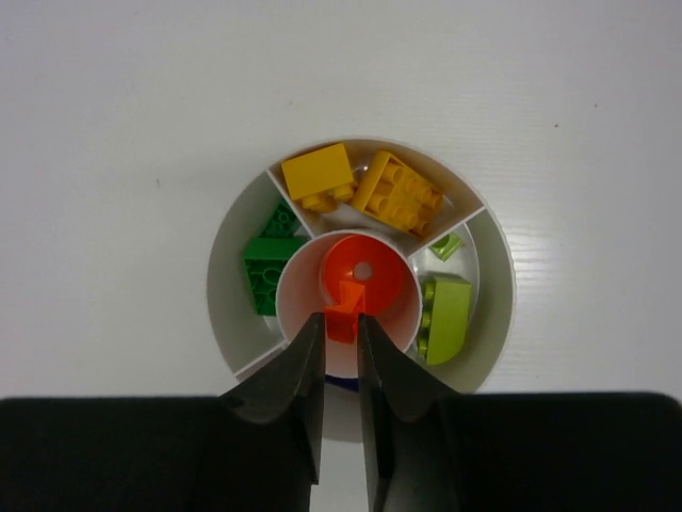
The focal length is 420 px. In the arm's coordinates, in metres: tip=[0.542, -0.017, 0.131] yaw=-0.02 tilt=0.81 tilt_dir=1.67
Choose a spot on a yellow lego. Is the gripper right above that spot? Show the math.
Yellow lego: pixel (391, 194)
Where the gripper would land: (340, 322)
Error right in the picture ~ 0.017 m
Error up in the picture ~ 0.051 m
Picture right, in the arm's axes = (cos(yaw), sin(yaw)) = (cos(-0.02), sin(-0.02)) = (1.000, -0.020)
Picture up, in the arm's axes = (-sin(yaw), cos(yaw)) = (0.020, 1.000)
Move = error right * picture right + error up * picture up = 0.017 * (1.000, -0.020) + 0.051 * (0.020, 1.000) = (0.018, 0.051) m
New position = tip + move = (0.542, -0.017) + (0.018, 0.051) = (0.560, 0.034) m
Distance to move = sqrt(0.018**2 + 0.051**2) = 0.054 m
Lined up (within 0.02 m)? 0.054 >= 0.02, so no
